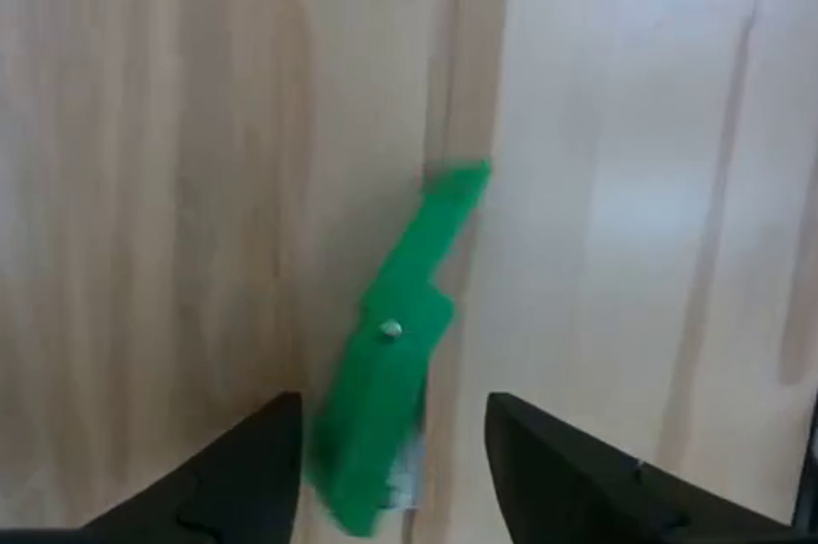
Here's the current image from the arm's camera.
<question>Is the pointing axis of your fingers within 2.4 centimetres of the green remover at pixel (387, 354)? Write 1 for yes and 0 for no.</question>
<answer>1</answer>
